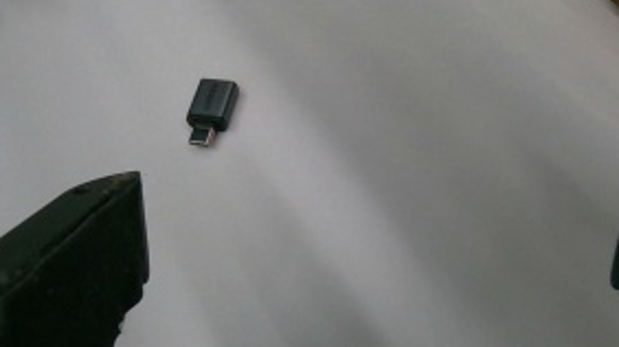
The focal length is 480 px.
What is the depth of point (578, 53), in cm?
18.3
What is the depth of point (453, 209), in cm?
15.5
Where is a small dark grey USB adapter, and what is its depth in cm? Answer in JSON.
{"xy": [216, 93], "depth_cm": 17.7}
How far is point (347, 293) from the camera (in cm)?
14.4
